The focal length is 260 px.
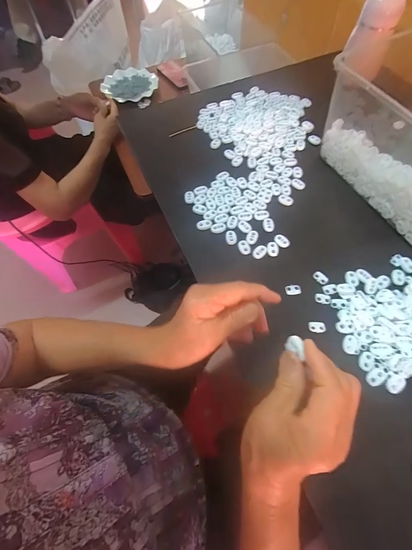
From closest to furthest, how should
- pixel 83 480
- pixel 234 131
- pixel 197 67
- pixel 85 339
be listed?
pixel 83 480 → pixel 85 339 → pixel 234 131 → pixel 197 67

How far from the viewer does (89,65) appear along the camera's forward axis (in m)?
1.136

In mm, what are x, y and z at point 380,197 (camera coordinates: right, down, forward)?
(258, -115, 378)

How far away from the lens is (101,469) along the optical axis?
0.252 metres

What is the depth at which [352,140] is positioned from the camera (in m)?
0.416

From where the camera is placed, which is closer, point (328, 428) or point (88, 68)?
point (328, 428)

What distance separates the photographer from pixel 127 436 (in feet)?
1.035

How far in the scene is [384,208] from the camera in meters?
0.380

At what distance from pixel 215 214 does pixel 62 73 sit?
127.8 centimetres

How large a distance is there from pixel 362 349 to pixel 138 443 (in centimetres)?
28.4

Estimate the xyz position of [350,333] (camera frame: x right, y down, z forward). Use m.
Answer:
(0.177, 0.071, 0.322)

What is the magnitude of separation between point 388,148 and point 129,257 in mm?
959

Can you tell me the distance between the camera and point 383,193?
0.371m

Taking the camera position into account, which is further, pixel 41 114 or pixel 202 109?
pixel 41 114

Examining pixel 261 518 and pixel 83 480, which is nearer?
pixel 261 518

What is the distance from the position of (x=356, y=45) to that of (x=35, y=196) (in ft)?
2.504

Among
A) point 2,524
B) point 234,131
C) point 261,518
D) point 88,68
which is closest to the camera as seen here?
point 2,524

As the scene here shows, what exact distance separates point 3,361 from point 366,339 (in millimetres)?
399

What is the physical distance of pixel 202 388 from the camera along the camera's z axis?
845 millimetres

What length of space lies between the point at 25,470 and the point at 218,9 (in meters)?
1.401

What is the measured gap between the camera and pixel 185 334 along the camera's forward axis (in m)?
0.245

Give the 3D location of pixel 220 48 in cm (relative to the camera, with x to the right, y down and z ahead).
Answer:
(5.6, -84.2, 94.1)

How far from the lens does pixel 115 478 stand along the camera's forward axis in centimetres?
25.5
